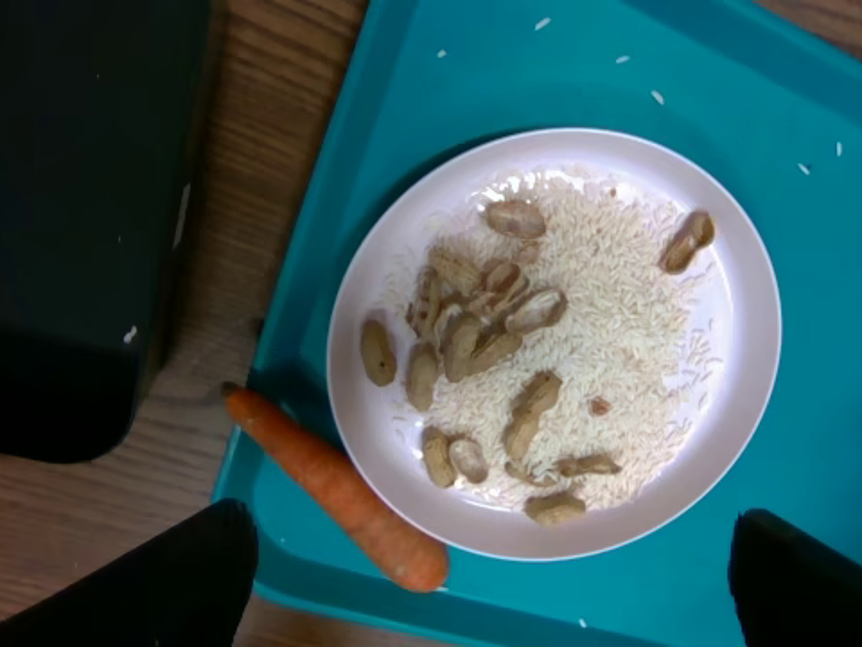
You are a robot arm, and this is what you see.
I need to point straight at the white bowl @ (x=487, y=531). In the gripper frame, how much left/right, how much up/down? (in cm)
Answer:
0.3 centimeters to the left and 12.7 centimeters down
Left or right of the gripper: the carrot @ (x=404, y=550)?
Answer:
Left
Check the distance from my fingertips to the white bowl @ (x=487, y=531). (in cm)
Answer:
17.8 centimeters
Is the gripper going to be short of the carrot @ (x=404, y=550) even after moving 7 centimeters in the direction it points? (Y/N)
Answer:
Y
